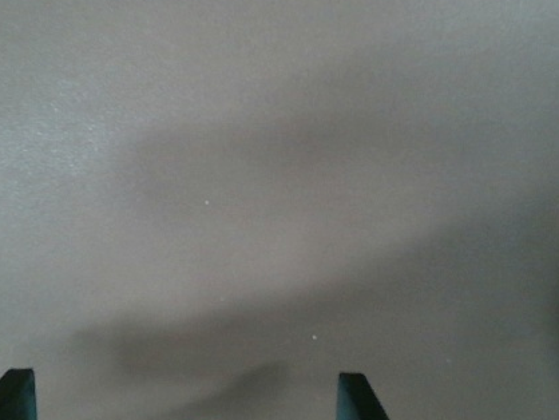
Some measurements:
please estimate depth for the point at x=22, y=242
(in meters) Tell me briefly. It's roughly 0.170 m from the lens.
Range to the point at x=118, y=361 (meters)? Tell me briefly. It's roughly 0.178 m from the lens.
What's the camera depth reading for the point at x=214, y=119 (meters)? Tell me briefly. It's about 0.170 m away.
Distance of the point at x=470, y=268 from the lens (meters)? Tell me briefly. Depth: 0.183 m.
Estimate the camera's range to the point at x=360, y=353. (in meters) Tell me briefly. Maybe 0.184 m.
